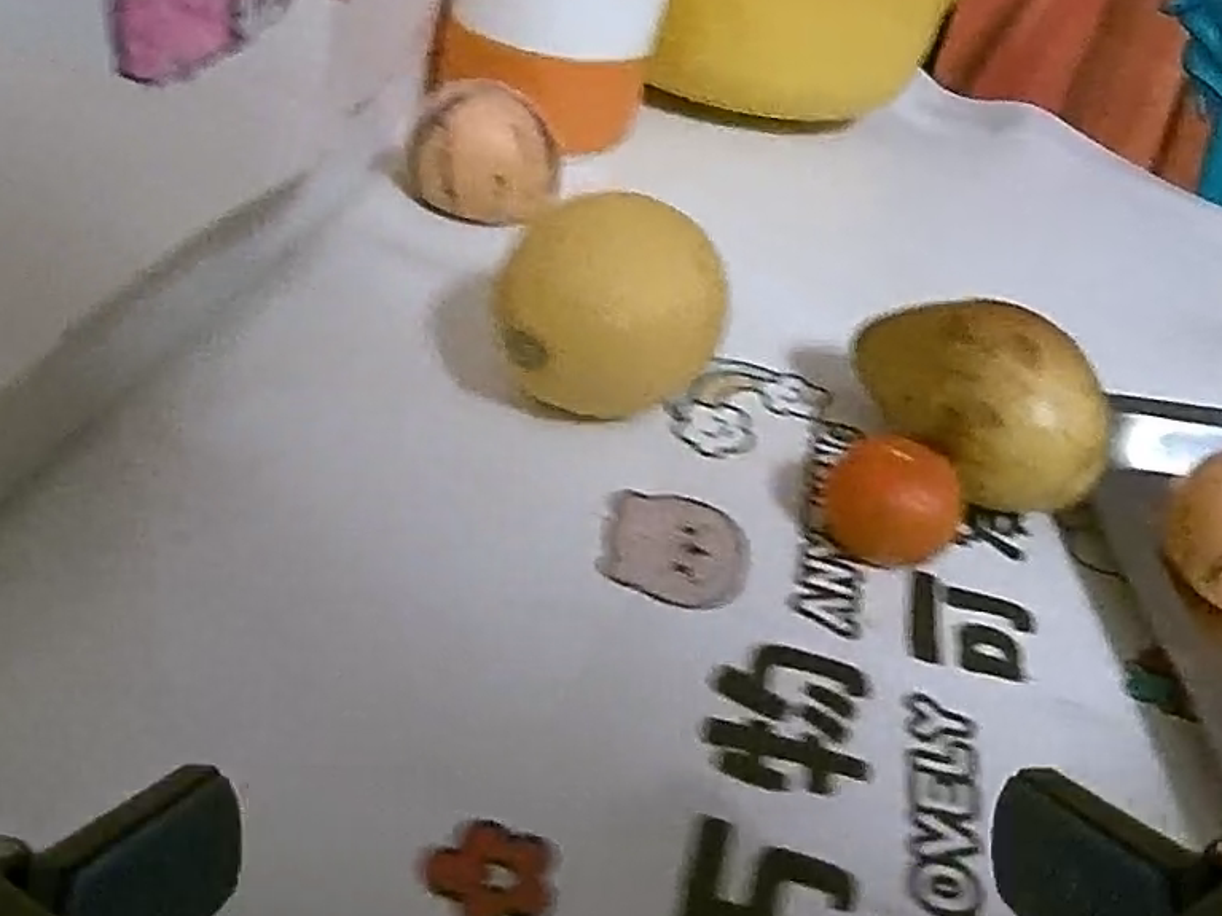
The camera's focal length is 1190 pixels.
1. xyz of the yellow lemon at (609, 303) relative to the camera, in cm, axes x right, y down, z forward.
(-0.1, -4.3, 26.6)
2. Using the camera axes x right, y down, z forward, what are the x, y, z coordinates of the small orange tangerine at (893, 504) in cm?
(6.2, 0.2, 26.0)
